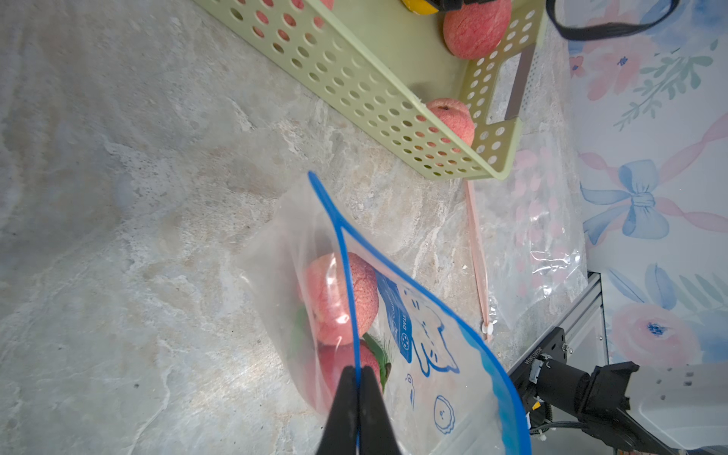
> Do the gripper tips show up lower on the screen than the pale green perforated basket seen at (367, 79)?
yes
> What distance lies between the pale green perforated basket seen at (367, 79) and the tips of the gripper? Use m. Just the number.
0.17
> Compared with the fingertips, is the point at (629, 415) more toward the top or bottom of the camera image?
bottom
